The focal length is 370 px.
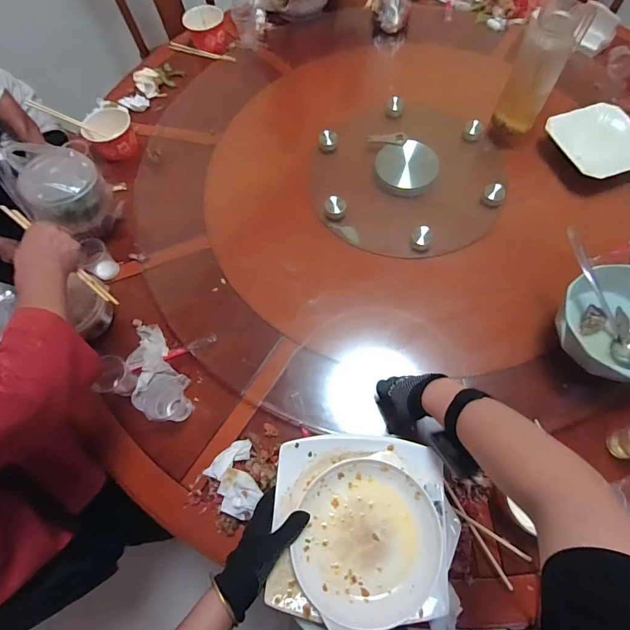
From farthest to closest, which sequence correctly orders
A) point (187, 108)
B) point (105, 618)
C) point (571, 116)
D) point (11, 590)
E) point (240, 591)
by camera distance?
point (105, 618) → point (187, 108) → point (571, 116) → point (11, 590) → point (240, 591)

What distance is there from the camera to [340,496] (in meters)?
0.49

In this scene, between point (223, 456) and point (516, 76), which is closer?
point (223, 456)

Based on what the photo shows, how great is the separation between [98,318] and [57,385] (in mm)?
317

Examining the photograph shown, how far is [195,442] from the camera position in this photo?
698 millimetres

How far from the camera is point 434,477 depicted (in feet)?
1.62

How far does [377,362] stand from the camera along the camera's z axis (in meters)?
0.72

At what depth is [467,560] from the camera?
1.819 ft

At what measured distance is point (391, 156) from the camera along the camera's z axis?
2.910 ft

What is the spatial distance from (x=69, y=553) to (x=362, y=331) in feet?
1.94

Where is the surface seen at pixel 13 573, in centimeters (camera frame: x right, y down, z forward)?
(-42.1, 36.6, 52.8)

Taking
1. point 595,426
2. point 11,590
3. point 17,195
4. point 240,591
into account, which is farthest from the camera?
point 17,195

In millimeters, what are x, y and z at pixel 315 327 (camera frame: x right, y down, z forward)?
(4, 28, 739)

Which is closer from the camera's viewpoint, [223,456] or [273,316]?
[223,456]

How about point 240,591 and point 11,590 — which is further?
point 11,590

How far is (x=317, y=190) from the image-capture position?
0.89 meters

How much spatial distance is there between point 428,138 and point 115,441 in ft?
3.29

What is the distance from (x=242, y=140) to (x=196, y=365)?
2.134 ft

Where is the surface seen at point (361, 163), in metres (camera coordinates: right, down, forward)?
(0.114, -0.350, 0.896)

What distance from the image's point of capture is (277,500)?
481 millimetres

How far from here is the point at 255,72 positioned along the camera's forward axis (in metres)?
1.14

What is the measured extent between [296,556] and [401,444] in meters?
0.20

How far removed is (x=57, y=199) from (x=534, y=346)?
950 mm
